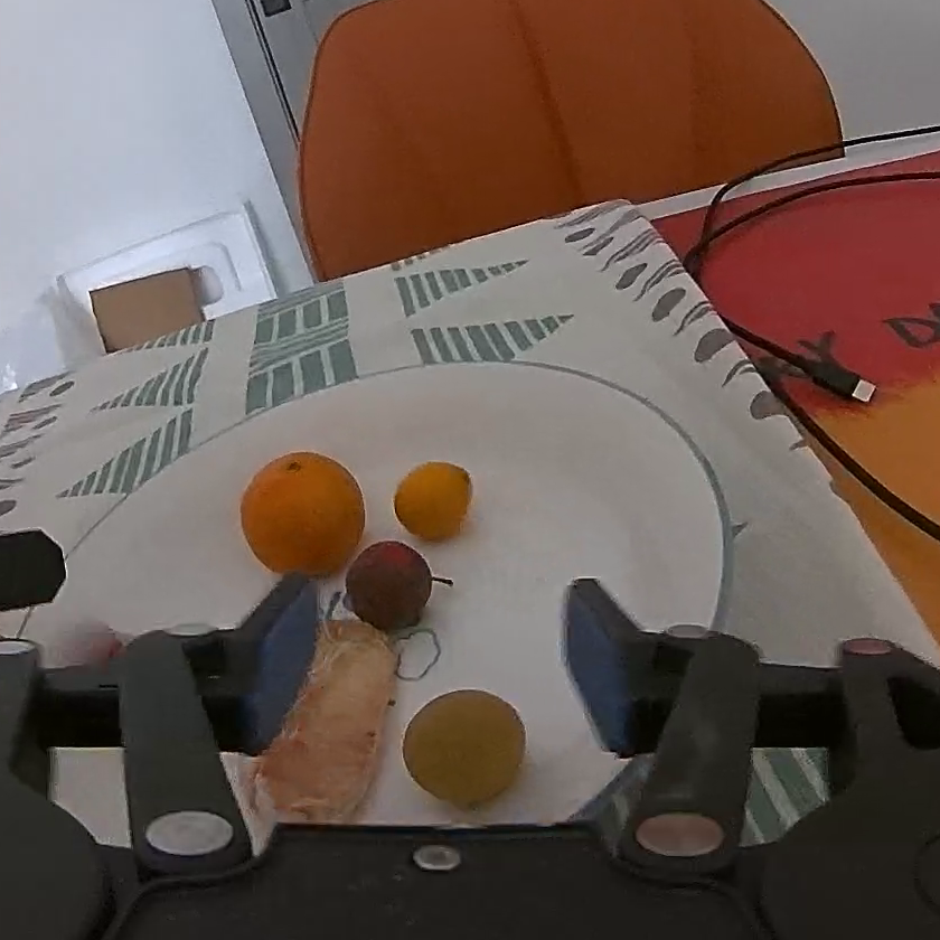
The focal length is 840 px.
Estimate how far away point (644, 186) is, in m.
0.731
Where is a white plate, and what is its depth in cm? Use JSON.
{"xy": [593, 428], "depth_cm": 25.2}
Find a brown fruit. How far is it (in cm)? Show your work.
Position in the image: (388, 584)
Edges: (367, 623), (411, 547)
Apparent span = √((411 - 367)² + (623 - 547)²) = 88 px
Actual span ≈ 2.6 cm
Depth = focal length × actual span / apparent span = 840 × 2.6 / 88 = 24.8 cm
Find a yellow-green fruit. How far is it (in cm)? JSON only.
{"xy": [464, 746], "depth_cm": 17.5}
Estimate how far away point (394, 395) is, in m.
0.300
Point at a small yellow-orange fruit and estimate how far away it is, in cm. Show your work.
Position in the image: (433, 500)
Edges: (395, 492), (469, 511)
Apparent span = √((469 - 395)² + (511 - 492)²) = 76 px
Actual span ≈ 2.4 cm
Depth = focal length × actual span / apparent span = 840 × 2.4 / 76 = 26.5 cm
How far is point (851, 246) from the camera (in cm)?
38.4
